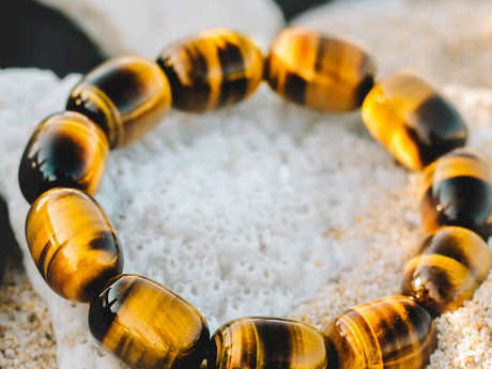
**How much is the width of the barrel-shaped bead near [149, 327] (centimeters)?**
1.2 cm.

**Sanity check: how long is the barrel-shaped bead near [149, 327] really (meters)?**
0.017 m.

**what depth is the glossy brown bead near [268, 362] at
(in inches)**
5.5 in.

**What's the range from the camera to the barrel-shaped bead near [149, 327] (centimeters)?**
13.8 cm.

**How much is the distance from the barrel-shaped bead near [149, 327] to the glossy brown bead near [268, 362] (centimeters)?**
1.7 cm.

